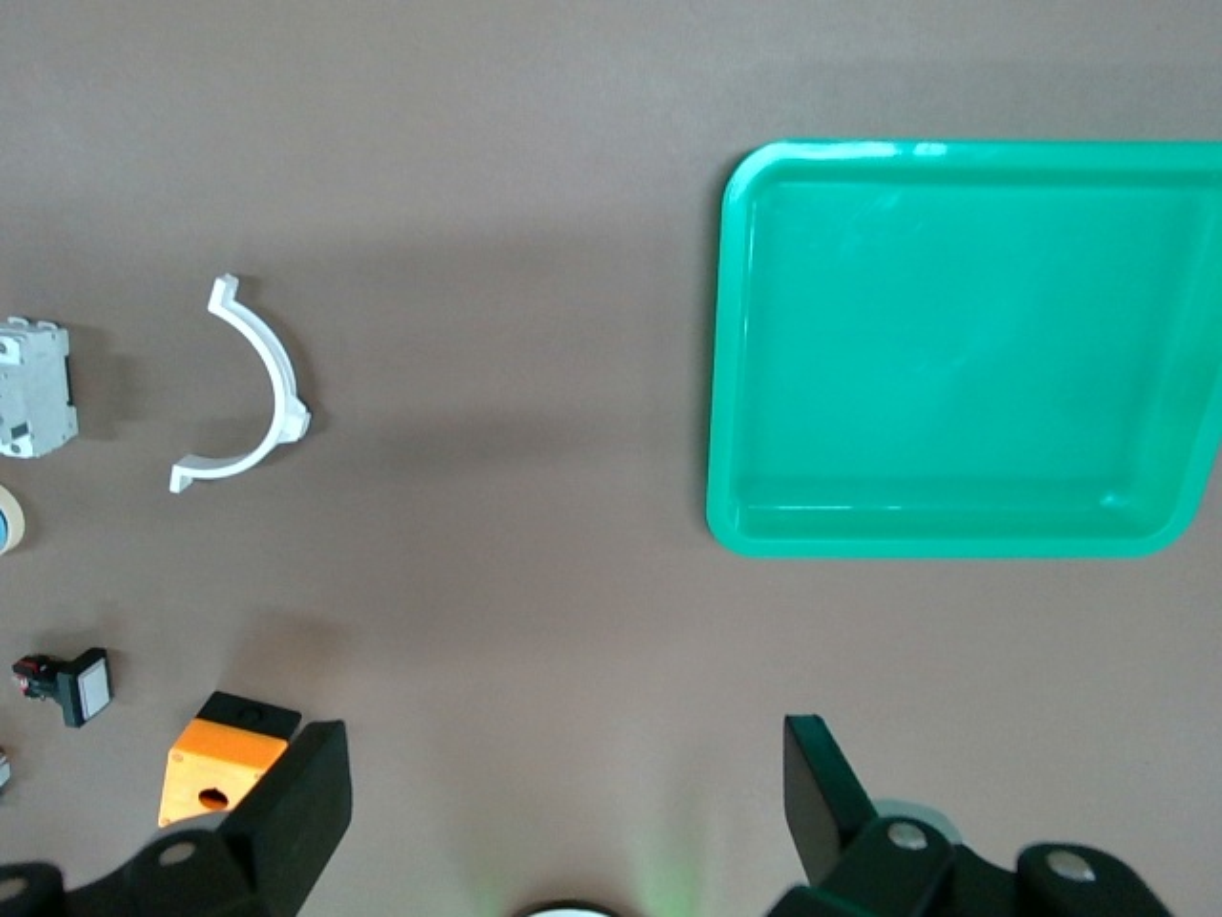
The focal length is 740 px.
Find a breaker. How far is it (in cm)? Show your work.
Position in the image: (35, 388)
Endpoints: (39, 321), (39, 457)
Span in the image = 457 - 321 = 136 px
Physical span ≈ 8.6 cm
Distance from the camera = focal length * physical span / span in the image = 740 * 8.6 / 136 = 46.8 cm
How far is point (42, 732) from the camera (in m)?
0.60
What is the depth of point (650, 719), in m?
0.59
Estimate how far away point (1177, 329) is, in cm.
47.5
